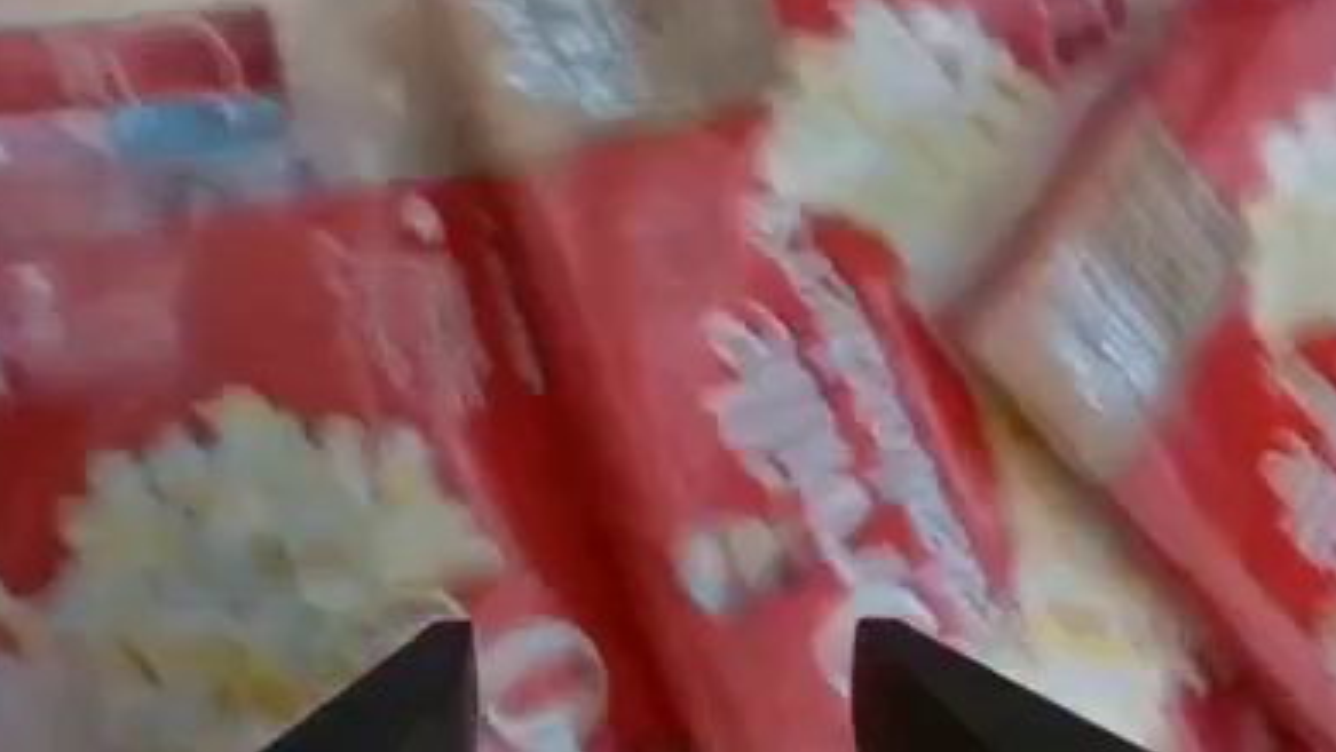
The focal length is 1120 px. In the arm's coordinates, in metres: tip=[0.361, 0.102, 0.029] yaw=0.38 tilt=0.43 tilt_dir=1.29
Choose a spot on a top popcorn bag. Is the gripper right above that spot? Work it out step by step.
Top popcorn bag: at (1317, 321)
Going straight down, the gripper lands at: (618, 627)
Offset right in the image ≈ 0.107 m
Offset up in the image ≈ 0.039 m
Image right, in the arm's axes = (cos(yaw), sin(yaw)) = (cos(0.38), sin(0.38)) = (0.929, 0.371)
Image up, in the arm's axes = (-sin(yaw), cos(yaw)) = (-0.371, 0.929)
Move = offset right · image right + offset up · image up = 0.107 · (0.929, 0.371) + 0.039 · (-0.371, 0.929) = (0.085, 0.076) m
New position = tip + move = (0.361, 0.102) + (0.085, 0.076) = (0.446, 0.178) m
Length of the move = √(0.085² + 0.076²) = 0.114 m
Lined up (within 0.02 m)? 0.114 ≥ 0.02, so no
